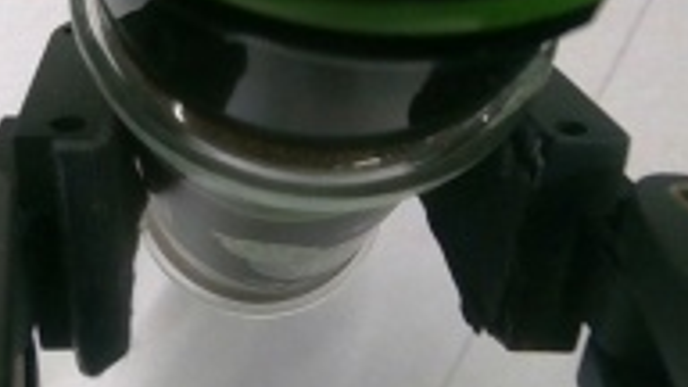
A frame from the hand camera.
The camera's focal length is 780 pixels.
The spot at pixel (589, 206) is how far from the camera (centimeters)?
8.0 cm.
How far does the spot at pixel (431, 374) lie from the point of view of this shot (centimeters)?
16.9 cm.
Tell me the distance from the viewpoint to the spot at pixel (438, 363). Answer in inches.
6.7 in.
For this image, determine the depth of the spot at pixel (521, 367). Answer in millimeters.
172 mm.
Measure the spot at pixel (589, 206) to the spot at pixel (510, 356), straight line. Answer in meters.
0.098 m.
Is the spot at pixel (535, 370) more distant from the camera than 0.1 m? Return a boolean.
True
